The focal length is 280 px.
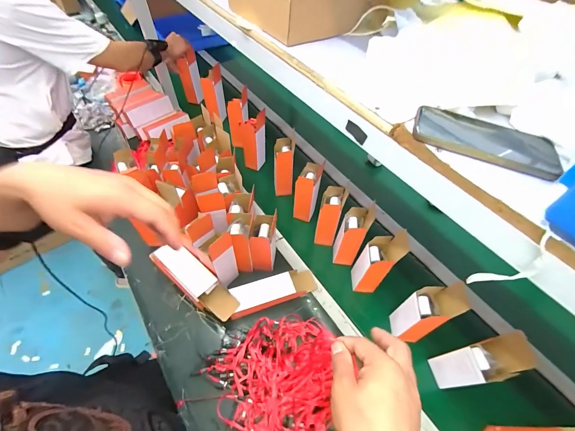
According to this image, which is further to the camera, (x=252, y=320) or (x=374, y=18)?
(x=252, y=320)

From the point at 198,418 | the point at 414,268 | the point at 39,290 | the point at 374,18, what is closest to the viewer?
the point at 374,18

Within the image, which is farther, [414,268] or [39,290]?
[39,290]

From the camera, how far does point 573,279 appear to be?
9.95 inches

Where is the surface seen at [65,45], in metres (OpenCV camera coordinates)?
(-0.579, -0.443, 0.717)

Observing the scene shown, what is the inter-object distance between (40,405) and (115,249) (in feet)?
0.574

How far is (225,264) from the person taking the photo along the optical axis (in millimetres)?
751

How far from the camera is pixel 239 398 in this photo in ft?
1.990

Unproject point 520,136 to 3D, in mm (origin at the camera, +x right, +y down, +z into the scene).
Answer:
(290, -99, 343)

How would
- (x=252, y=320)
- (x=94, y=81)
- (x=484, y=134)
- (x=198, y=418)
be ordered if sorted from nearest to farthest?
(x=484, y=134)
(x=198, y=418)
(x=252, y=320)
(x=94, y=81)

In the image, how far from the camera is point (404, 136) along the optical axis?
33.3 centimetres

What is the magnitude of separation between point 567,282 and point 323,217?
52.6 centimetres

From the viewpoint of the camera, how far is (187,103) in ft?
4.124

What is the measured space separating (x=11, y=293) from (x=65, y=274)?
0.282 meters

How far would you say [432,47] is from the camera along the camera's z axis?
17.03 inches

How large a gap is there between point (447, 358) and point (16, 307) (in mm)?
1915

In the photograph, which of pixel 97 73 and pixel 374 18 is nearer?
pixel 374 18

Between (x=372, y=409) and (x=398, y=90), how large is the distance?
510mm

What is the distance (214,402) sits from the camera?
0.604 metres

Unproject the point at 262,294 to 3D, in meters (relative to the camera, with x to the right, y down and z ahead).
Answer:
(-0.066, 0.203, 0.708)

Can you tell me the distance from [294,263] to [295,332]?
0.198m

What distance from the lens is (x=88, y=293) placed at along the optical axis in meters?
1.447

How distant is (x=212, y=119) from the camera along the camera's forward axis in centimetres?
93.4
